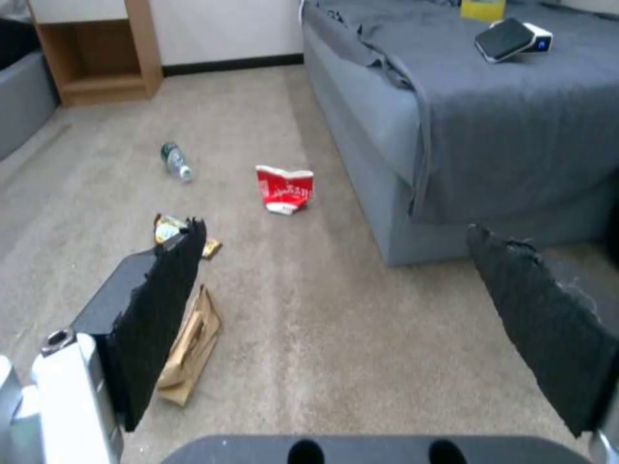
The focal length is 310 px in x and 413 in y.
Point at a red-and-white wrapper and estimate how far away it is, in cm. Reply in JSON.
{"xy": [287, 191], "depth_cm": 85.1}
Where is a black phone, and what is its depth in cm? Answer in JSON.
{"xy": [510, 37], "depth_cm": 62.6}
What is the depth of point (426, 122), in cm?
49.1
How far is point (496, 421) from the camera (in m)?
0.475
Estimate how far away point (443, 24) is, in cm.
84.6
